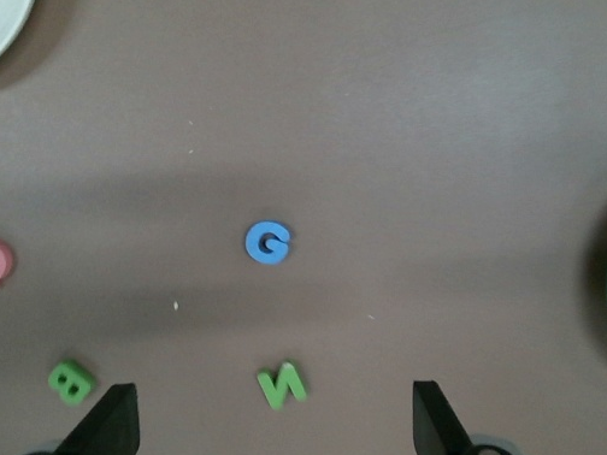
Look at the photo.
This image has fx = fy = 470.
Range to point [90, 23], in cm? 32.1cm
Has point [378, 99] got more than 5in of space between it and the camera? yes
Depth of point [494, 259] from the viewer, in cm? 34.8cm
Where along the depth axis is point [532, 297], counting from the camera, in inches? 13.9in
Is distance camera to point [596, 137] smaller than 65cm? yes
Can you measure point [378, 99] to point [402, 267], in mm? 125mm
